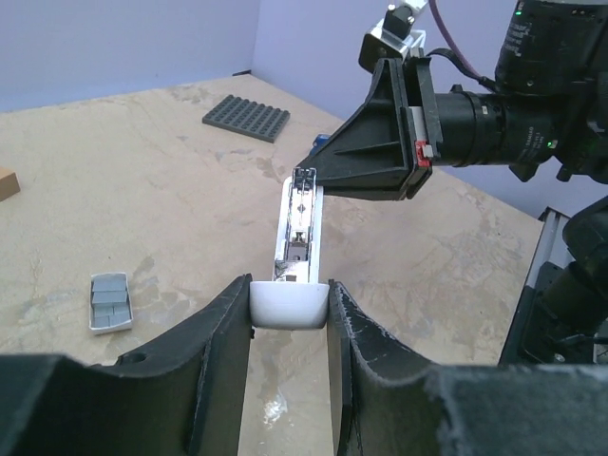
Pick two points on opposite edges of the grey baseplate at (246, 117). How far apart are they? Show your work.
Actual size ≈ 12.6 cm
Edge pixels: (214, 108), (283, 128)
Size in pixels = sqrt((283 - 214)^2 + (128 - 108)^2) = 72 px
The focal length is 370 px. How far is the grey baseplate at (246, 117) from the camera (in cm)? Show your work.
Depth = focal length * actual size / size in pixels = 370 * 12.6 / 72 = 64.8 cm
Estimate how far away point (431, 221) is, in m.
0.55
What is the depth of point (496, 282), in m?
0.48
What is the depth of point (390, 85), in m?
0.28
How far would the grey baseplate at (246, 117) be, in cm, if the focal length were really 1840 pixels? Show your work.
Depth = focal length * actual size / size in pixels = 1840 * 12.6 / 72 = 322.0 cm
